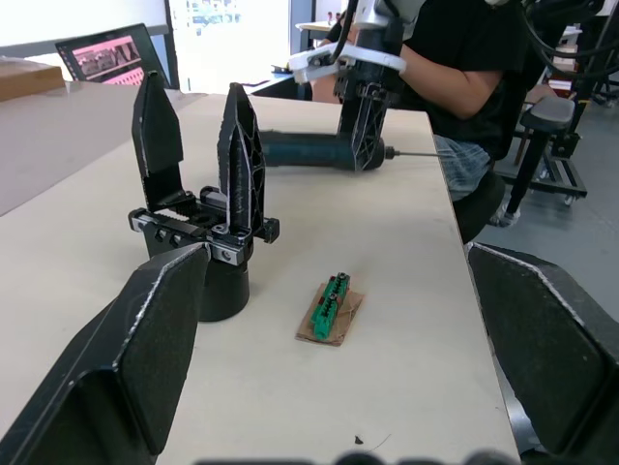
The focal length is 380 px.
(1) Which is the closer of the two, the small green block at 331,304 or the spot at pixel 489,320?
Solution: The nearer one is the spot at pixel 489,320.
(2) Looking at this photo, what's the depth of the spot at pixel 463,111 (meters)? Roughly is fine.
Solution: It's 0.88 meters away.
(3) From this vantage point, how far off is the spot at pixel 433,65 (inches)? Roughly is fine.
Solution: That's 33 inches.
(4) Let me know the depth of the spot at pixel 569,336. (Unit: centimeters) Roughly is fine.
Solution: The camera is 7 centimeters from the spot at pixel 569,336.
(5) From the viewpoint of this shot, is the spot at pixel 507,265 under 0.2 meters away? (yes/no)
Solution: yes
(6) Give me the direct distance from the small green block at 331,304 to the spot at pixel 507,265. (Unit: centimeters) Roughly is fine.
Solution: Around 16 centimeters, point to point.
